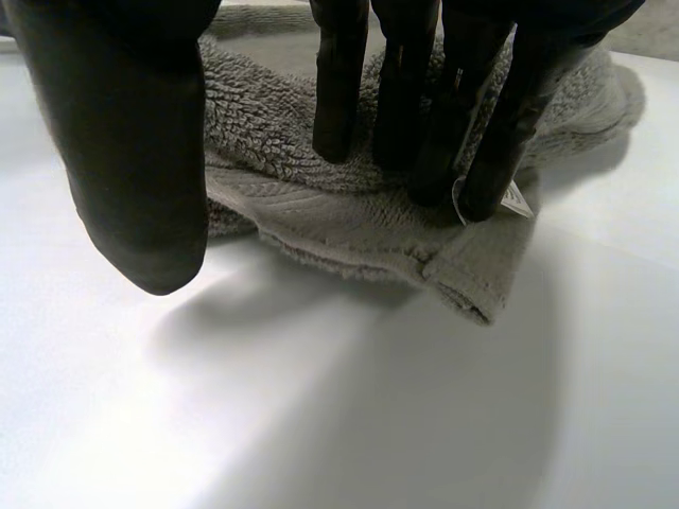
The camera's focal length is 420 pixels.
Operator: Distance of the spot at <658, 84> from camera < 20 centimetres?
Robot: no
